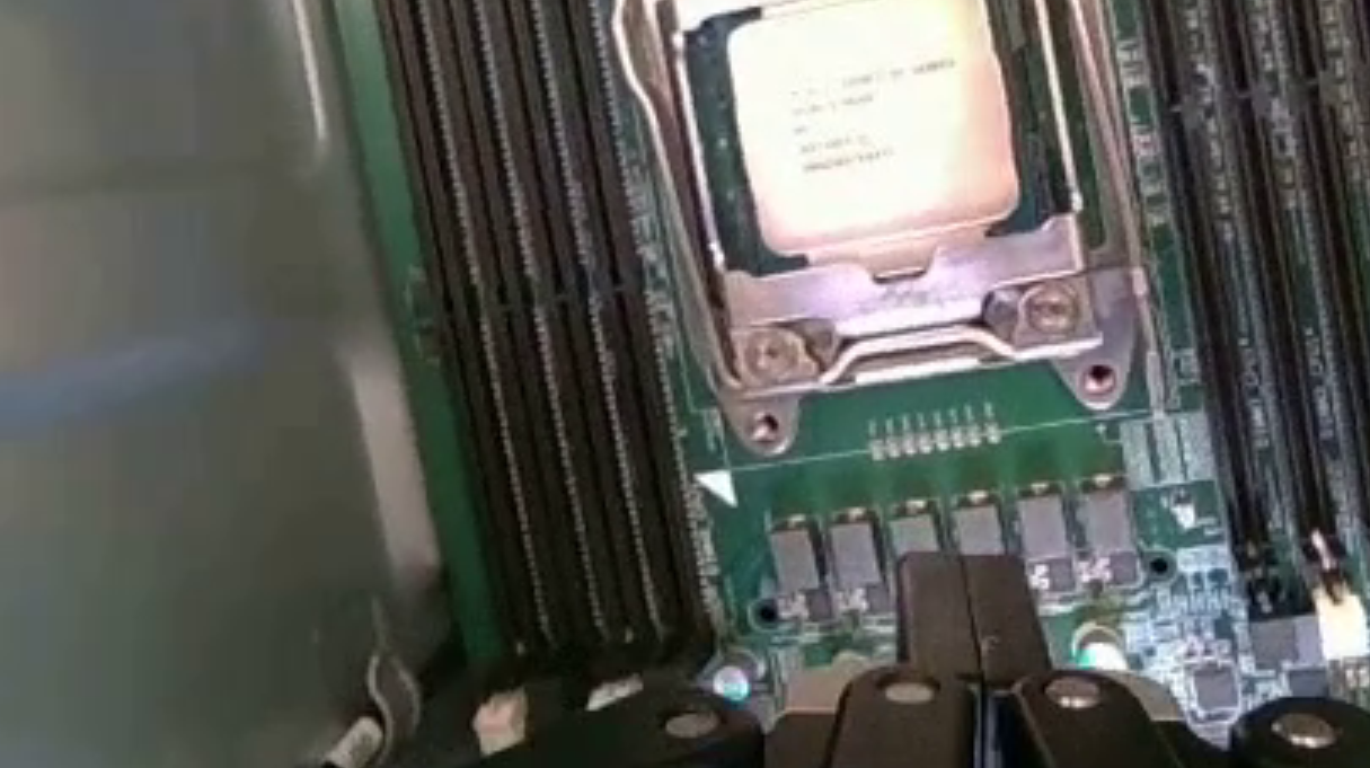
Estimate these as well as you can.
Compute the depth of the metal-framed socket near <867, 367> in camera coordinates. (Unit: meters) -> 0.216 m, roughly.
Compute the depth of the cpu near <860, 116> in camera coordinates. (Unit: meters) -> 0.211 m, roughly.
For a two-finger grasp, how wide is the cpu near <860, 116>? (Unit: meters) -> It measures about 0.042 m.
